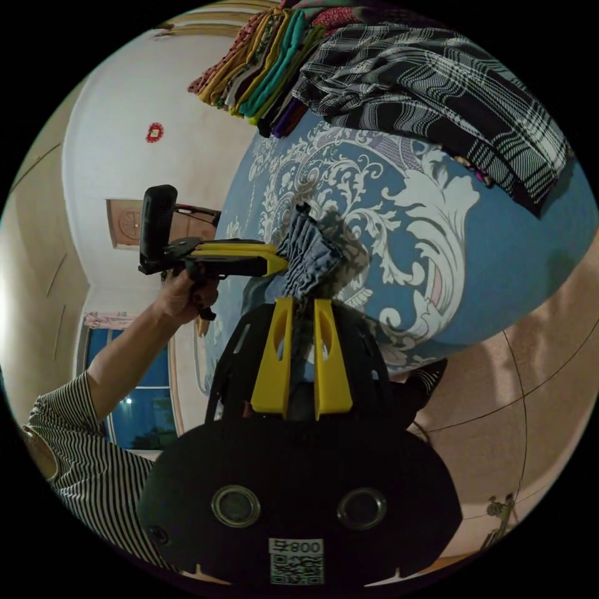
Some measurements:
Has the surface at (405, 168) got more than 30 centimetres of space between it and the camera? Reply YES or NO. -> NO.
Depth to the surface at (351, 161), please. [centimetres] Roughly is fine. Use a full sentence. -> The z-distance from the camera to the surface at (351, 161) is 20 centimetres.
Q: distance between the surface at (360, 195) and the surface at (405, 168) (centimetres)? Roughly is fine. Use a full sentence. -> As the crow flies, the surface at (360, 195) to the surface at (405, 168) is 7 centimetres.
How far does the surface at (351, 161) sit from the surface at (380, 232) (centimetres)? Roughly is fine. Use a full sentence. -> The actual distance between the surface at (380, 232) and the surface at (351, 161) is close to 13 centimetres.
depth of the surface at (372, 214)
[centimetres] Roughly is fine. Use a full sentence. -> The surface at (372, 214) has a depth from the camera of 18 centimetres.
